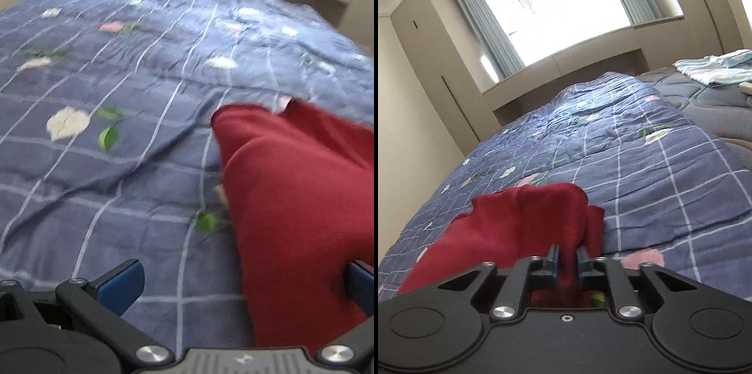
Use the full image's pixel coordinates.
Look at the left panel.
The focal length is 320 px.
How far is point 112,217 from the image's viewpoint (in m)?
0.226

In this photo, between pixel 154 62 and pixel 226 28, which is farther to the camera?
pixel 226 28

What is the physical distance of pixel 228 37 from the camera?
0.602m

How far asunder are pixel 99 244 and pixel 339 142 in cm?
21.2

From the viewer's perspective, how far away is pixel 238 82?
429mm

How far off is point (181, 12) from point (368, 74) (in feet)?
1.580

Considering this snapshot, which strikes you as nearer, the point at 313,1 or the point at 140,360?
the point at 140,360

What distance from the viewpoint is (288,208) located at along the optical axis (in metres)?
0.161

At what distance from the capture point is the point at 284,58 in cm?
54.3

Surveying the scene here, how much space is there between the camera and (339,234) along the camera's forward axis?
0.458ft

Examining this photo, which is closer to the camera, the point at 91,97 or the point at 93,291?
the point at 93,291

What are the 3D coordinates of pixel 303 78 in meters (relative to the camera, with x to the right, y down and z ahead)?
(0.194, -0.188, 0.490)

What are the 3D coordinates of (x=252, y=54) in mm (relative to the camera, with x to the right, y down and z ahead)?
(113, -246, 537)

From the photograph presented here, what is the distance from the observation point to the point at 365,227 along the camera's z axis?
0.470 ft

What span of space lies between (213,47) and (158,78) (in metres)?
0.197

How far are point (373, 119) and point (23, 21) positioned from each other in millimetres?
663

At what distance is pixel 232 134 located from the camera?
225mm
